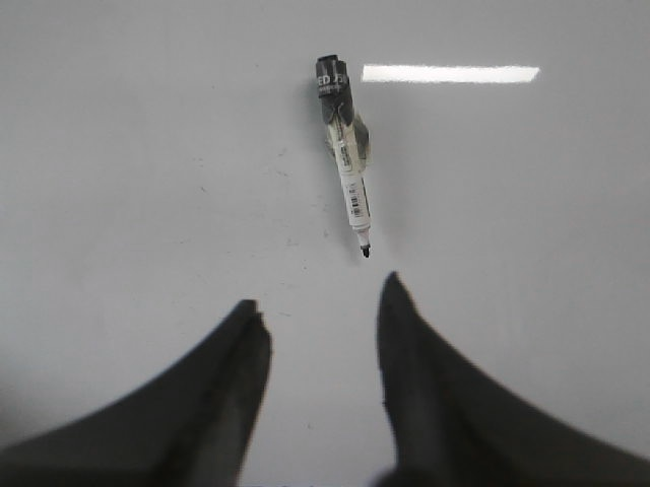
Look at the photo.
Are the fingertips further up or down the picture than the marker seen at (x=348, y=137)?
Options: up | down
down
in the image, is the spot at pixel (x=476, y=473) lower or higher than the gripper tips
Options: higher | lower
lower
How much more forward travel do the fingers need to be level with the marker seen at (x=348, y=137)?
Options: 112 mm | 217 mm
217 mm
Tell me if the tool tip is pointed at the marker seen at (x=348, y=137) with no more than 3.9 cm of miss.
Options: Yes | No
Yes
